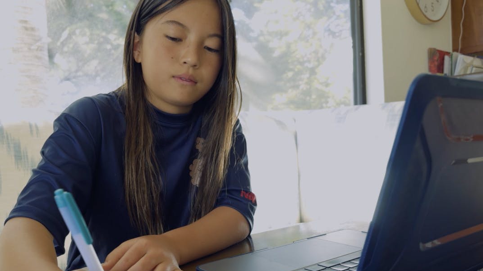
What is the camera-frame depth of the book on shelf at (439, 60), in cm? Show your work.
Opposite edges: (435, 48), (435, 73)
Physical size across the view ≈ 16.0 cm
Size in the image = 73 - 48 = 25 px
Focal length ≈ 440 px
Depth = focal length × physical size / size in the image = 440 × 16.0 / 25 = 281.6 cm
